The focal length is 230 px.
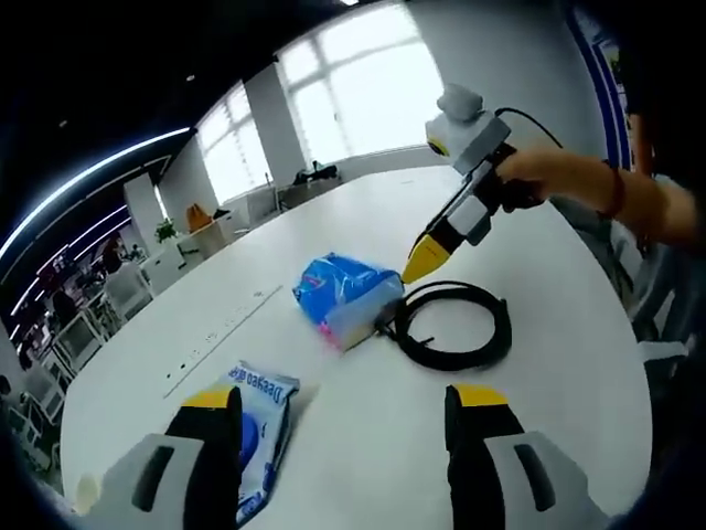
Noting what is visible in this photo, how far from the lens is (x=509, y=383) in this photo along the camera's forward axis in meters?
0.157

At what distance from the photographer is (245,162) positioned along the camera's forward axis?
3.083 m

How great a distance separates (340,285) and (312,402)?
0.131 metres

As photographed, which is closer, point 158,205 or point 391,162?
point 391,162

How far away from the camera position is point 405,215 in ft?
1.972

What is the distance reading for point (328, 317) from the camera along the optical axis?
0.241 meters

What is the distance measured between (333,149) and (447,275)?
2583 mm

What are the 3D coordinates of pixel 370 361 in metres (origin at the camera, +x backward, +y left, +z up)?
(-0.233, -0.022, -0.085)

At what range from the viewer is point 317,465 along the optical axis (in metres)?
0.146

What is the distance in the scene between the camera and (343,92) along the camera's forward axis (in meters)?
1.940

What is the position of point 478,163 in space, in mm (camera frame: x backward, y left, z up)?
(-168, -116, 104)

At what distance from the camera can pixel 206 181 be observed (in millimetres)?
3604

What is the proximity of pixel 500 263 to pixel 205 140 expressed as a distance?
486.4cm

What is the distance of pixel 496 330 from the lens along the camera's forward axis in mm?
199

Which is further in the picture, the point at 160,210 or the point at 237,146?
the point at 160,210

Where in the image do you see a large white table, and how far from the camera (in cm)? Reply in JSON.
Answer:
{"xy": [530, 364], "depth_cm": 16.1}

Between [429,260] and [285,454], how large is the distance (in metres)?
0.229

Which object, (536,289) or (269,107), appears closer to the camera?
(536,289)
